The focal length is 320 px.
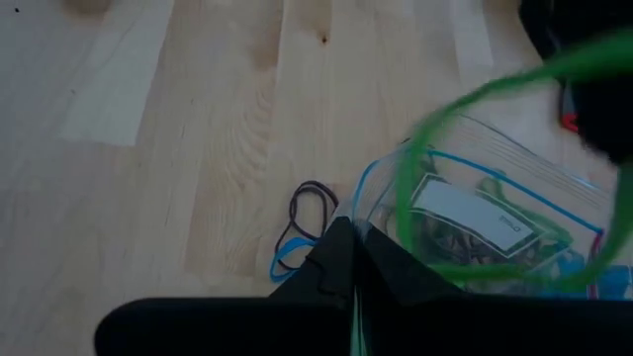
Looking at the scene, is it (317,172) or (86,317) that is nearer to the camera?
(86,317)

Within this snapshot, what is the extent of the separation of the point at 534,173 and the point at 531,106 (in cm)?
7.6

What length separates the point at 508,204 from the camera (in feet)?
0.866

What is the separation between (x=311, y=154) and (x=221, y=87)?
0.083 m

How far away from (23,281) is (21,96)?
0.115 metres

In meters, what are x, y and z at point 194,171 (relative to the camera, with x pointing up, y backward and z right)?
(0.006, -0.210, -0.082)

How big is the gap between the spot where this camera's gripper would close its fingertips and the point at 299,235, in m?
0.108

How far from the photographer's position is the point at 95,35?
0.742 feet

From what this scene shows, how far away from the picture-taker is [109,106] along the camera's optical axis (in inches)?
8.31

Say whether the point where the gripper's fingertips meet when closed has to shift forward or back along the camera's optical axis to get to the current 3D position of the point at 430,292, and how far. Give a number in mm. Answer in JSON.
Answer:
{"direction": "back", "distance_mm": 50}

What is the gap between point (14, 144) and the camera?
18.9cm

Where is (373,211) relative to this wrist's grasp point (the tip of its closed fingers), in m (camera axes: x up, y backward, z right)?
(-0.004, -0.123, 0.028)

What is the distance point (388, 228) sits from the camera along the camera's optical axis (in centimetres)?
22.9

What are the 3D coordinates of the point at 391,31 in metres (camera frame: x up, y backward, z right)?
(0.141, -0.301, 0.067)

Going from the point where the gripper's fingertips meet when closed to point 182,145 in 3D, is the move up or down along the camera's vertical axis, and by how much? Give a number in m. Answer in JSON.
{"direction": "up", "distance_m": 0.042}

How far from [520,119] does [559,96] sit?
0.069 metres

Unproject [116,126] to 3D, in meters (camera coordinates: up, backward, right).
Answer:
(0.035, -0.208, -0.133)

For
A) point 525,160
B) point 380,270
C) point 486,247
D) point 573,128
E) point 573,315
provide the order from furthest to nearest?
point 573,128
point 525,160
point 486,247
point 380,270
point 573,315

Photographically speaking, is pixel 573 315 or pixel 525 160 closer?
pixel 573 315

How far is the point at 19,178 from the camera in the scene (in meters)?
0.184

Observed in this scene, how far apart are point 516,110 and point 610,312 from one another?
12.87 inches

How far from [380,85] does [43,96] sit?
0.792 ft

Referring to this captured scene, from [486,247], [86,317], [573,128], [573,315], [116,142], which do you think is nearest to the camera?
[573,315]

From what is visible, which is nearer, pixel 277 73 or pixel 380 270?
pixel 380 270

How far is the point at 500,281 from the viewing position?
23.1 cm

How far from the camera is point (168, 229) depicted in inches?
7.65

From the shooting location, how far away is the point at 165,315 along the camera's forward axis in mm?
35
